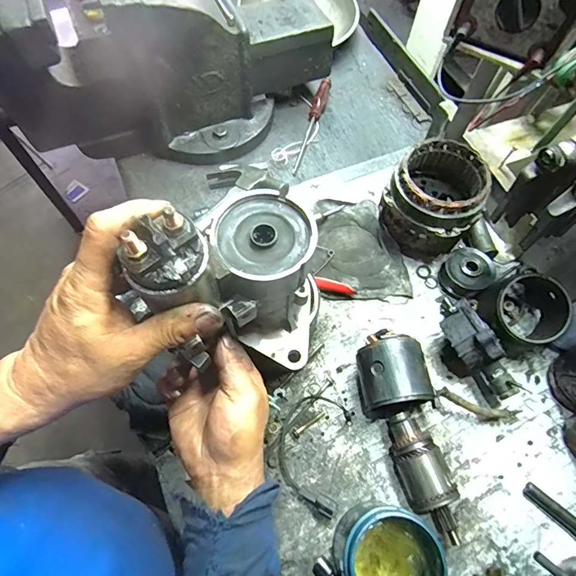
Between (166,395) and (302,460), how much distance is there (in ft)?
0.700

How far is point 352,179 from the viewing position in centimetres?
67.5

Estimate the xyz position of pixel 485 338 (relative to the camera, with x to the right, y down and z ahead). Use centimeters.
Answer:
(22.9, 5.9, 45.6)

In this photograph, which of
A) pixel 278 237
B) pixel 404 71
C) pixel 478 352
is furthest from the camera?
pixel 404 71

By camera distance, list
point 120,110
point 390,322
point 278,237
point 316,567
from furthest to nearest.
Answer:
point 120,110 > point 390,322 > point 316,567 > point 278,237

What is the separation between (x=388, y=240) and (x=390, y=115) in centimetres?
33.8

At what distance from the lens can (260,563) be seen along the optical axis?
30.4cm

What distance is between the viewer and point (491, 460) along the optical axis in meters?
0.480

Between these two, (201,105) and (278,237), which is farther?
(201,105)

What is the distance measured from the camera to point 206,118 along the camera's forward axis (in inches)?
26.59

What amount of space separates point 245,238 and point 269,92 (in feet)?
1.675

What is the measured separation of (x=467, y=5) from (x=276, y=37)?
31.9cm

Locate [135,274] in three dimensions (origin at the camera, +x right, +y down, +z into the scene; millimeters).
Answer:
(-89, -8, 229)

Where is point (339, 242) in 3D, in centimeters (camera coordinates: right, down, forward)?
(7.8, -6.8, 59.5)

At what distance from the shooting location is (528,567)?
0.435m

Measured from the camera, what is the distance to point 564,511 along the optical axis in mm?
443

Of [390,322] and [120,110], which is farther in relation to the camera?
[120,110]

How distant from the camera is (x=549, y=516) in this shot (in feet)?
1.492

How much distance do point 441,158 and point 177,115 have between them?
42.0 cm

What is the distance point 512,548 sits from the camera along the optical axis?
441mm

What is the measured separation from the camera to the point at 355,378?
20.50 inches

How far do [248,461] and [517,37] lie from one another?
0.494m
